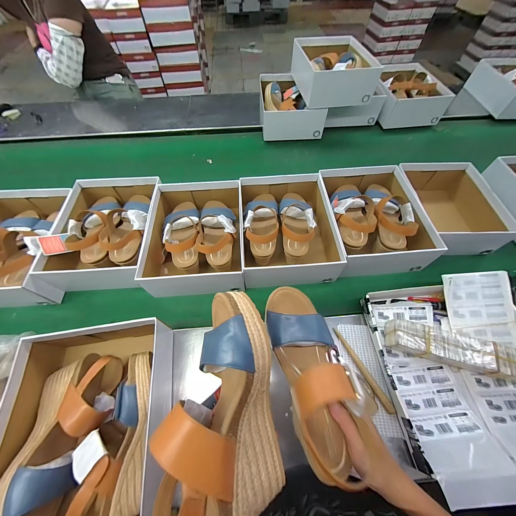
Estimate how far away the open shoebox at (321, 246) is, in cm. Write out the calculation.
Edge pixels: (293, 174), (292, 285)
Physical size ≈ 30.5 cm
Size in pixels = sqrt((293 - 292)^2 + (285 - 174)^2) = 111 px
Focal length ≈ 220 px
Distance from the camera = focal length * physical size / size in pixels = 220 * 30.5 / 111 = 60.5 cm
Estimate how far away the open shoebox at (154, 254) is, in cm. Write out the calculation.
Edge pixels: (191, 182), (191, 295)
Physical size ≈ 30.7 cm
Size in pixels = 295 - 182 = 113 px
Distance from the camera = focal length * physical size / size in pixels = 220 * 30.7 / 113 = 59.8 cm
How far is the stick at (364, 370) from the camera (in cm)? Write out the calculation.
Edge pixels: (334, 328), (394, 414)
Physical size ≈ 21.7 cm
Size in pixels = sqrt((394 - 334)^2 + (414 - 328)^2) = 105 px
Distance from the camera = focal length * physical size / size in pixels = 220 * 21.7 / 105 = 45.5 cm
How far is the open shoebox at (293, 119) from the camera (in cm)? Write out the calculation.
Edge pixels: (259, 109), (328, 109)
Physical size ≈ 28.0 cm
Size in pixels = 328 - 259 = 69 px
Distance from the camera = focal length * physical size / size in pixels = 220 * 28.0 / 69 = 89.3 cm
